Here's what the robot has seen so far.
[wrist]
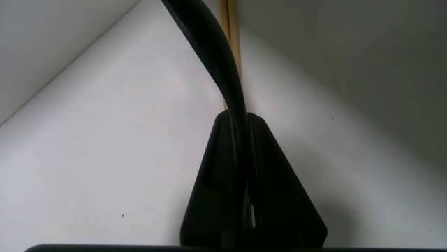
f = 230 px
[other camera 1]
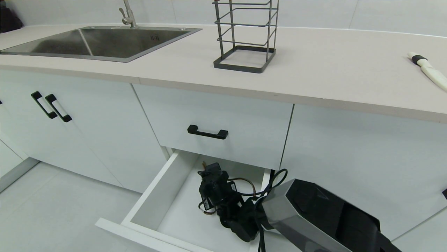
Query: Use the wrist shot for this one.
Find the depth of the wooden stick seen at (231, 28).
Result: 181mm
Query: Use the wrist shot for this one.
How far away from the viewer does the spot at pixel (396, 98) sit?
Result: 171mm
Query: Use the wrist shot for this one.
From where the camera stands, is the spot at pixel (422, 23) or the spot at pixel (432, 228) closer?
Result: the spot at pixel (432, 228)
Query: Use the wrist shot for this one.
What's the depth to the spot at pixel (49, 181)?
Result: 148mm
